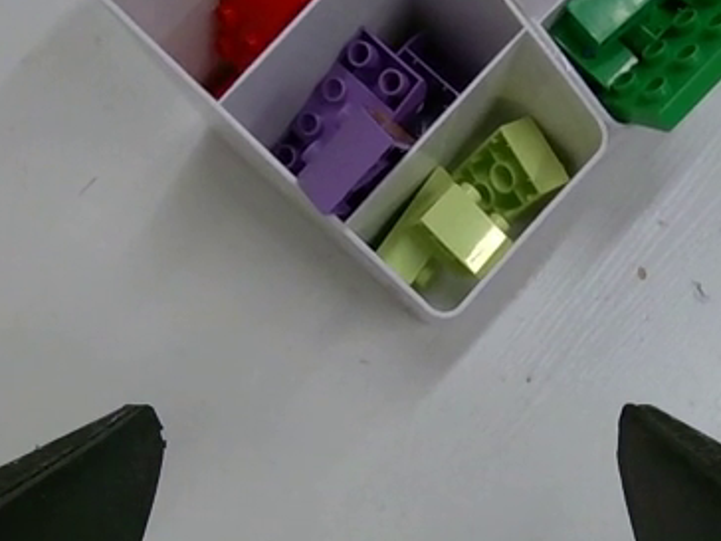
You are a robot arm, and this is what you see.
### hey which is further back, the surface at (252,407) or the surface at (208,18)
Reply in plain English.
It would be the surface at (252,407).

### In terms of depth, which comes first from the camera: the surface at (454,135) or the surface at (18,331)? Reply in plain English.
It looks like the surface at (454,135) is nearer.

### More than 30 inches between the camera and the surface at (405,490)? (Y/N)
N

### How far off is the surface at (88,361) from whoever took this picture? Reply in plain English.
13.8 inches or so.

